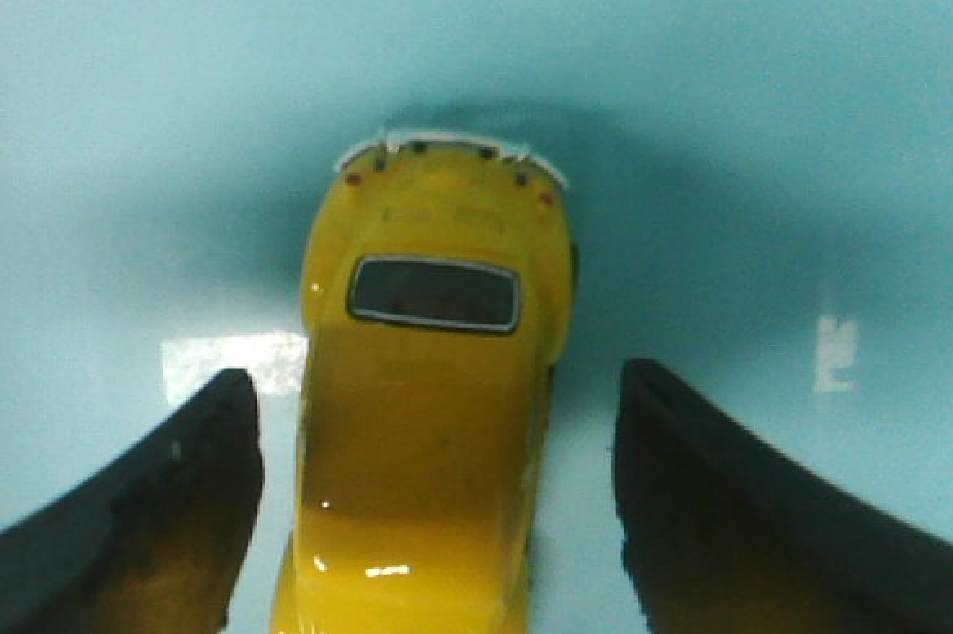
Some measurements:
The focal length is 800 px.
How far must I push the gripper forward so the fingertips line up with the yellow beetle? 8 millimeters
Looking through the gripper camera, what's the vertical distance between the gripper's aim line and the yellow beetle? Up 26 millimeters
